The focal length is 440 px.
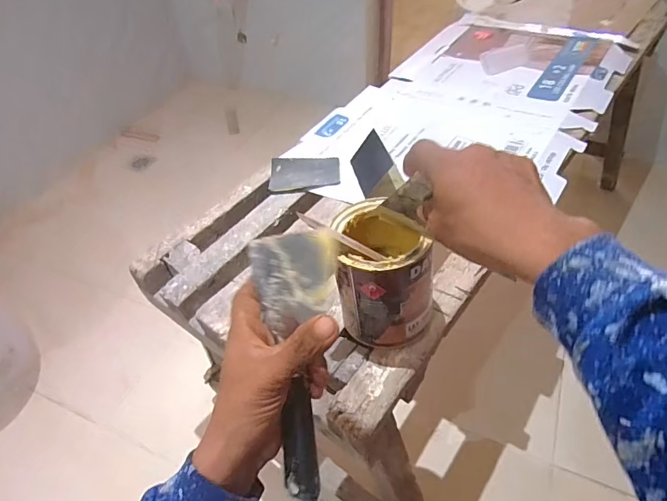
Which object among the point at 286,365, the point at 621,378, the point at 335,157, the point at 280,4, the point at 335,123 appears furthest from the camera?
the point at 280,4

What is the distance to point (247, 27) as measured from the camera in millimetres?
2003

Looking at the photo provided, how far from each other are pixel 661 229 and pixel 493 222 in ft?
4.654

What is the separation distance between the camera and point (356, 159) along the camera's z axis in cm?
75.6

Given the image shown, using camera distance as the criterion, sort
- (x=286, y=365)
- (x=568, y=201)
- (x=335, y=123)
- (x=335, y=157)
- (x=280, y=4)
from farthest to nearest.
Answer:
(x=280, y=4) → (x=568, y=201) → (x=335, y=123) → (x=335, y=157) → (x=286, y=365)

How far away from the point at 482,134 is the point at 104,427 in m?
1.080

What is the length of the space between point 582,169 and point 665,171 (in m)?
0.283

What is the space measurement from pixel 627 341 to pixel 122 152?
6.690 ft

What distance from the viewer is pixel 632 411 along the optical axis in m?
0.206

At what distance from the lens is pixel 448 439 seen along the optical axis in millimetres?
938

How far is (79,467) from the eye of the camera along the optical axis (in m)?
1.053

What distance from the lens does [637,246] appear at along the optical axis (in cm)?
131.4

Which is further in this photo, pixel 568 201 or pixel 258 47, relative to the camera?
pixel 258 47

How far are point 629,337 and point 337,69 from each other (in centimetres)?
195.4

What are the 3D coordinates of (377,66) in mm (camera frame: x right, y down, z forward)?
(194, -812, 1926)

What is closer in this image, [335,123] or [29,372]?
[335,123]

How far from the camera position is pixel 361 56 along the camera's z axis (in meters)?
1.887

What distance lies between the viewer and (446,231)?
29.6 cm

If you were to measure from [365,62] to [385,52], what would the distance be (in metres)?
0.115

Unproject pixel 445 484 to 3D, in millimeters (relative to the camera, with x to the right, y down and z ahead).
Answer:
(226, 471, 880)

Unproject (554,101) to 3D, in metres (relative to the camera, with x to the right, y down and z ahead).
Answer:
(0.422, -0.286, 0.836)

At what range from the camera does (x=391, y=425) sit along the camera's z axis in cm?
60.6
